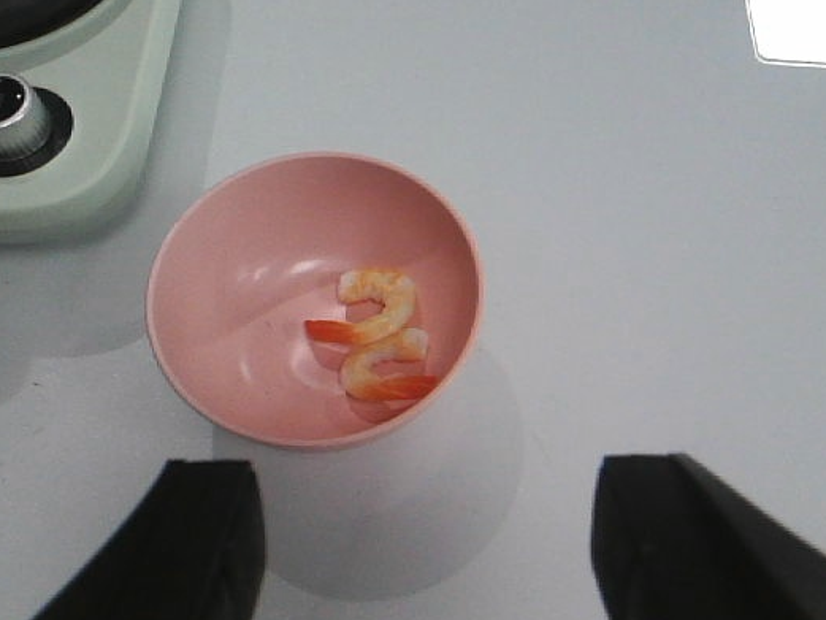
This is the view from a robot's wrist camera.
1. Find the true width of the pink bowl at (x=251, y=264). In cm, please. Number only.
13.4
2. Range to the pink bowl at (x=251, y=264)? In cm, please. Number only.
36.1
